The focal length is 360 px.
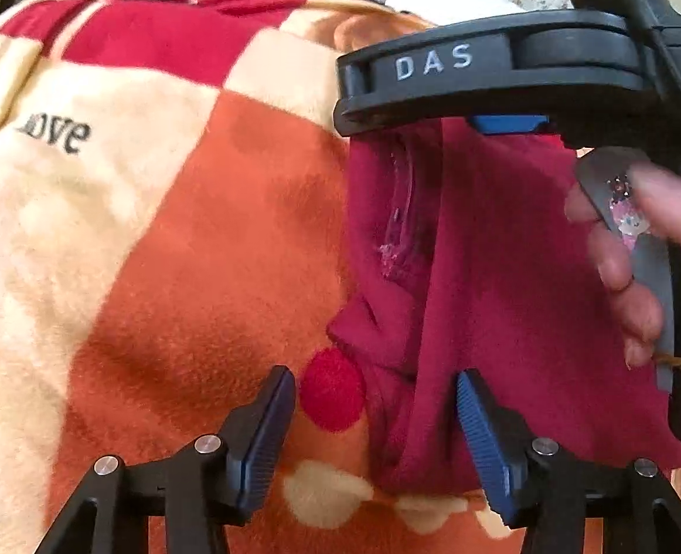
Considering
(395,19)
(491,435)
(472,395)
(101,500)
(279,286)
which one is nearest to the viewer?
(101,500)

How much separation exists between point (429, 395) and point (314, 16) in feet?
0.972

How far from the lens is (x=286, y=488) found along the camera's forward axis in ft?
0.361

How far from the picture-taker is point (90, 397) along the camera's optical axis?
0.303 ft

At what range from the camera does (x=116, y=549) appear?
45mm

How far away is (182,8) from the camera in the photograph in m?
0.171

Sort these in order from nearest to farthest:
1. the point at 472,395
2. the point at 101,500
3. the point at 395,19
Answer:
the point at 101,500
the point at 472,395
the point at 395,19

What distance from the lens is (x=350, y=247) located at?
15.6 cm

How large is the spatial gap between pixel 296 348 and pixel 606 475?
115 millimetres

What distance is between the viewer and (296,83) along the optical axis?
174mm

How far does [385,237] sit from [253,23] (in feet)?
0.537

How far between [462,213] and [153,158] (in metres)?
0.137

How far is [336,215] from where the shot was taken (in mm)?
170

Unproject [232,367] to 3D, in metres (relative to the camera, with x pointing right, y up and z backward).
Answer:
(-0.039, -0.032, -0.123)

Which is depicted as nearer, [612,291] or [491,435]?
[491,435]

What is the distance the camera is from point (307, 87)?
0.574 feet

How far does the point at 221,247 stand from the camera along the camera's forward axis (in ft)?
0.463

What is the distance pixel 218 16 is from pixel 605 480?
0.282 m

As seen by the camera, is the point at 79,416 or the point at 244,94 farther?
the point at 244,94

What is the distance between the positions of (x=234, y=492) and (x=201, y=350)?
0.205 ft

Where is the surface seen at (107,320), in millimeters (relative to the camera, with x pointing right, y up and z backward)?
(-82, -14, -107)

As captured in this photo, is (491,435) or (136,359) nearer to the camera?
(491,435)

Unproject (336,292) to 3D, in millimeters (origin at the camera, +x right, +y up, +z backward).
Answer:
(-2, -7, -157)
